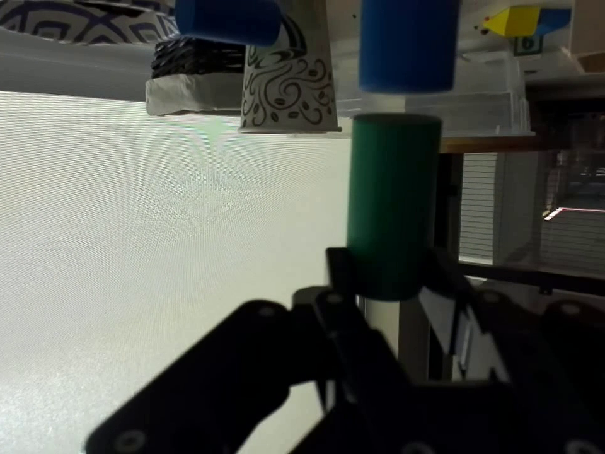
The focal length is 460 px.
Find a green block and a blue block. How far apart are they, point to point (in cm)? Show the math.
Green block: at (394, 196), depth ~ 14.3 cm
Blue block: at (408, 47), depth ~ 13.3 cm
Difference in the image plane ~ 4.2 cm
Depth difference = 14.3 - 13.3 = 1.0 cm
Distance = sqrt(difference in the image plane**2 + depth difference**2) = sqrt(4.2**2 + 1.0**2) = 4.3 cm
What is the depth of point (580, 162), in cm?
127.5
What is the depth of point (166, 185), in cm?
75.2
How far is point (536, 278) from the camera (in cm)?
132.5
